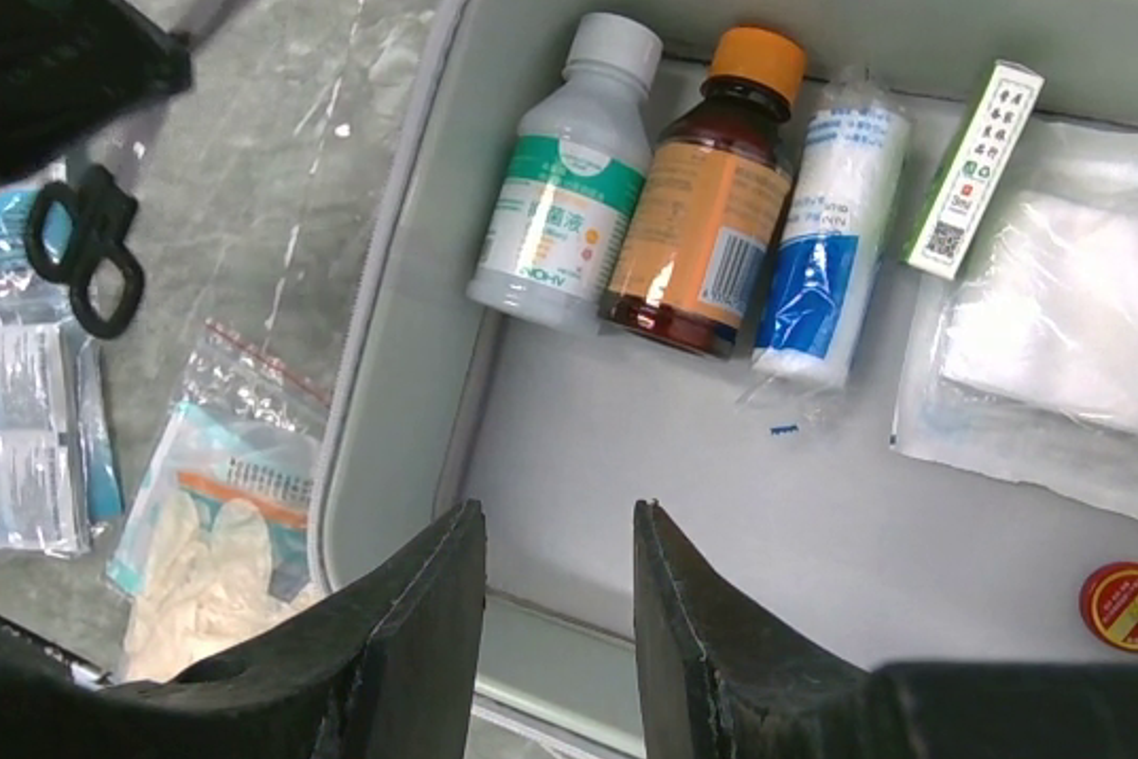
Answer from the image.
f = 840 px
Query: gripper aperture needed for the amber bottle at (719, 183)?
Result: It's about 4.2 cm across.
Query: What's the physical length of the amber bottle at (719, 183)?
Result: 10.0 cm end to end.
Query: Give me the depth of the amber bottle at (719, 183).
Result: I'd estimate 24.5 cm.
